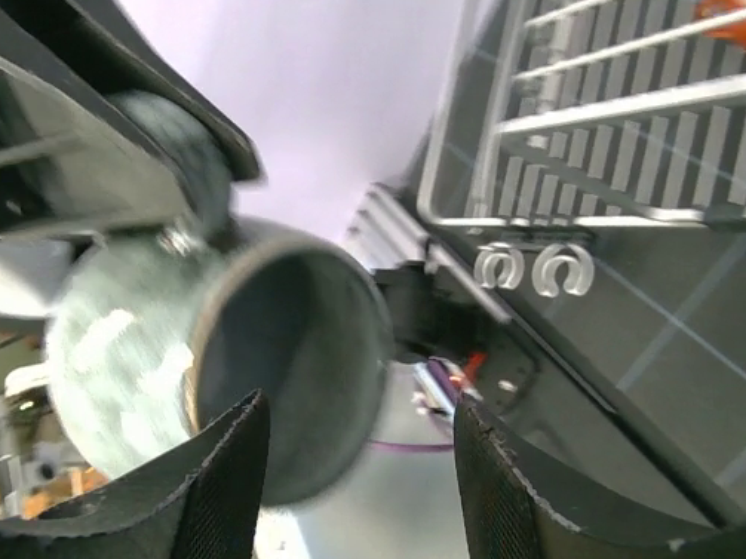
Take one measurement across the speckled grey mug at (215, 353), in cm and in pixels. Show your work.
True size ≈ 10.1 cm
Edge pixels: (50, 324), (384, 384)
Size in the image = √((384 - 50)² + (384 - 324)²) = 339 px
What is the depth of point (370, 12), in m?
0.69
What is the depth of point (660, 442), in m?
0.45
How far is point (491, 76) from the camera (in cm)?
67.4
